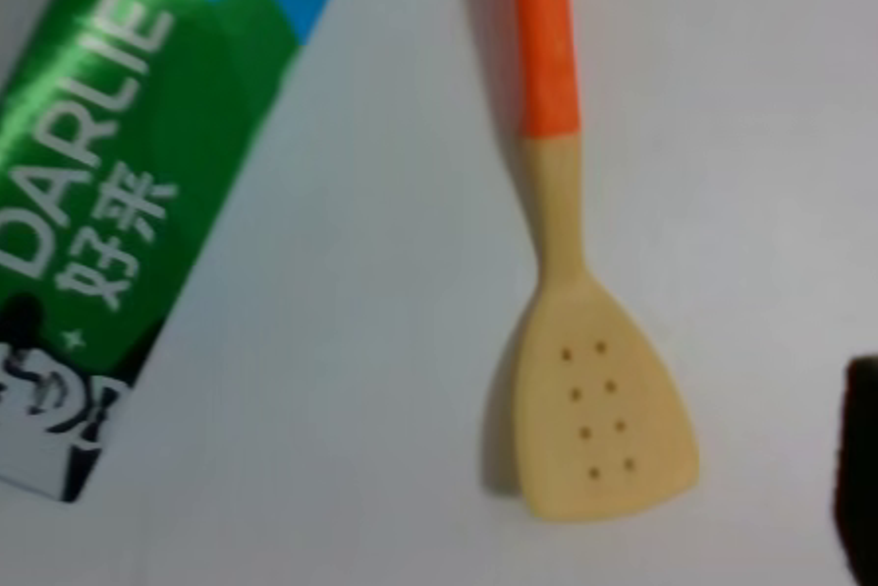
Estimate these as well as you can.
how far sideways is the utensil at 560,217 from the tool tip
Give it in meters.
right by 0.057
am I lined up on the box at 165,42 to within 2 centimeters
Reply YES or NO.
NO
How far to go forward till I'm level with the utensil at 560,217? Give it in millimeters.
175
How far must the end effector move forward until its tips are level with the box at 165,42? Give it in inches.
5.5
